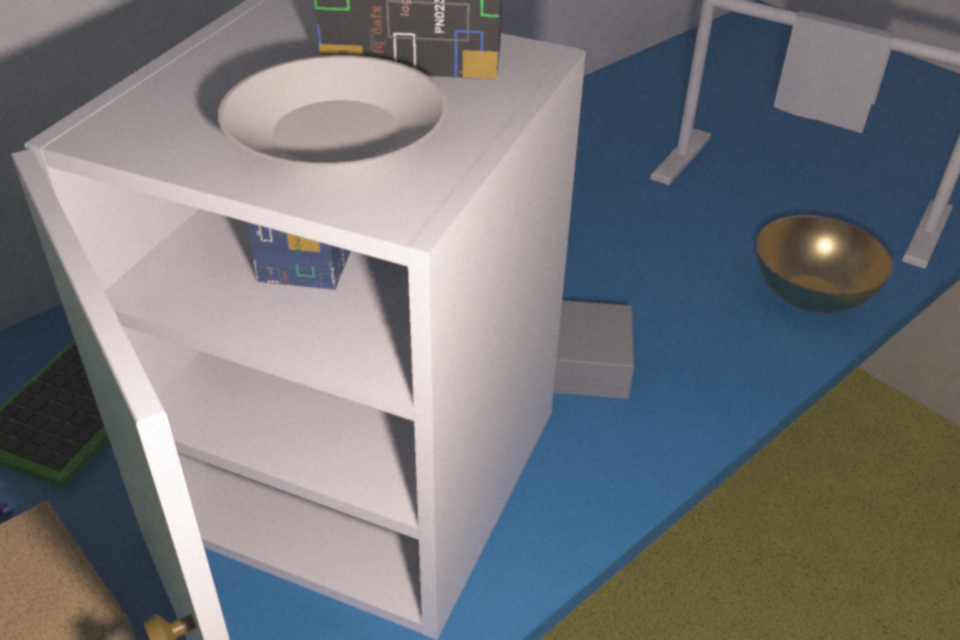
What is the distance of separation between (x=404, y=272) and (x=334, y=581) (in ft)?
0.980

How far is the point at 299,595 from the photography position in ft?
2.859

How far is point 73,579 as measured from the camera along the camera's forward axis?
0.825 metres

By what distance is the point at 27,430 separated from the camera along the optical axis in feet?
3.264

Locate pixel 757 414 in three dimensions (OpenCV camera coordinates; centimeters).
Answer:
(30.5, 10.4, 105.4)

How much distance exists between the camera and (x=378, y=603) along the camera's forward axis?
0.851 metres

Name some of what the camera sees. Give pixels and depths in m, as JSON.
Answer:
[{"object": "plate", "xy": [332, 111], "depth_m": 0.686}]

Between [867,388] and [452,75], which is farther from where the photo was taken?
[867,388]

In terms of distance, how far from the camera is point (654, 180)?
1412 millimetres

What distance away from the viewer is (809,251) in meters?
1.249

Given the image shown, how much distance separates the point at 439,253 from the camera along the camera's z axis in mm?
583

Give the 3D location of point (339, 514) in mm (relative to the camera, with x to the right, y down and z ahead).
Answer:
(-135, 187, 924)

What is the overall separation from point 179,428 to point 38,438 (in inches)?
10.14

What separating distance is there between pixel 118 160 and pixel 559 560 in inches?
20.88

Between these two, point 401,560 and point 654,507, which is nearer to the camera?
point 401,560

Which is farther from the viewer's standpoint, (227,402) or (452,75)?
(227,402)

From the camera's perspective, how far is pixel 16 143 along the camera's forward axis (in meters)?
1.038

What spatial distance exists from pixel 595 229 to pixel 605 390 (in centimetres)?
32.4
